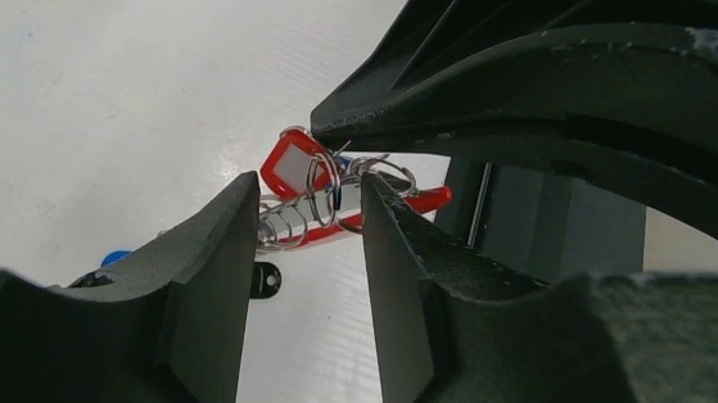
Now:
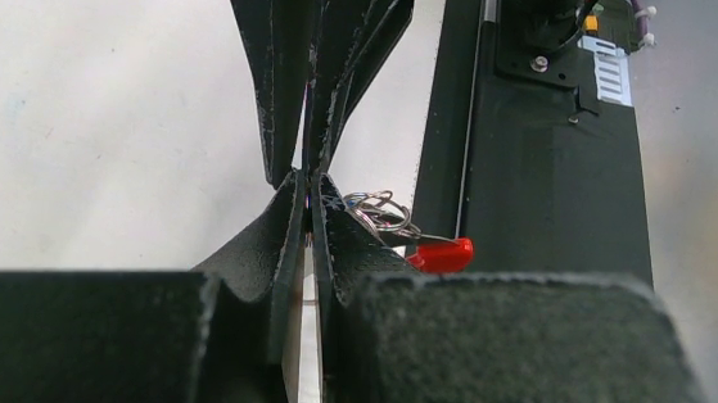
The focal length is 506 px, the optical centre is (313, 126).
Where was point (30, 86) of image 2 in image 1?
[39, 17]
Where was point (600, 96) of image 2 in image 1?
hidden
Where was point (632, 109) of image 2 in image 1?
hidden
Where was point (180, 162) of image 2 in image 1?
[201, 138]
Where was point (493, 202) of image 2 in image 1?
[509, 234]
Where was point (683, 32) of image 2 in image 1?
hidden
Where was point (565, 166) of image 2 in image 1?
[580, 208]
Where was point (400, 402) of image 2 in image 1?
on the gripper
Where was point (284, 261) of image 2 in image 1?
on the gripper
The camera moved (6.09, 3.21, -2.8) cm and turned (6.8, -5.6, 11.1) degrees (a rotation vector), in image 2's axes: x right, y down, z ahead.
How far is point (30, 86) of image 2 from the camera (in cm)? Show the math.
In image 1: (39, 17)
Lens distortion: small
Corrected for the turn = (39, 17) rotated by (-6.8, 5.6, -11.1) degrees = (93, 128)
Disparity in x = 93 − 30 = 63 px
Pixels from centre = 93 − 313 = -220 px
Depth = (focal length × move right − pixels from centre × move ahead) ÷ disparity = (506 × 6.09 − (-220) × (-2.8)) ÷ 63 = (3081.54 − 616) ÷ 63 = 2465.54 ÷ 63 = 39.1 cm
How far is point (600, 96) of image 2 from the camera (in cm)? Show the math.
In image 1: hidden, so can't triangulate
Depth by eye ≈ 41.9 cm
